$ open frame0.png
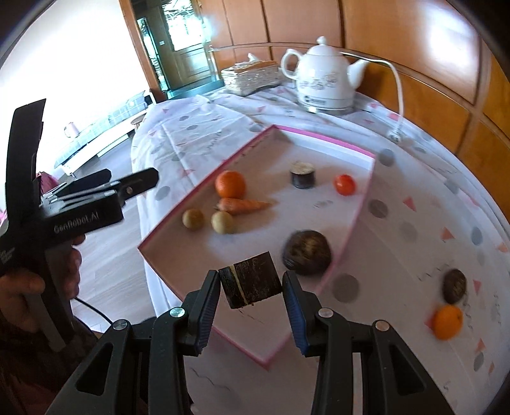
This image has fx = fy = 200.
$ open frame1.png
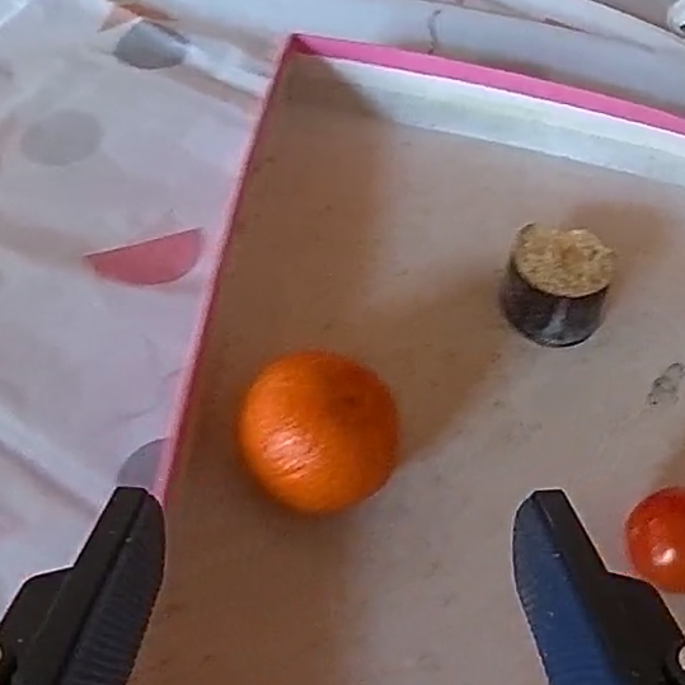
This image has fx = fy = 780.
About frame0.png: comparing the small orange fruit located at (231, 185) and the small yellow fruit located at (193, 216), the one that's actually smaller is the small yellow fruit.
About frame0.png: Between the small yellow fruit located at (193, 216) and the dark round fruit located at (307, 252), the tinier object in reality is the small yellow fruit.
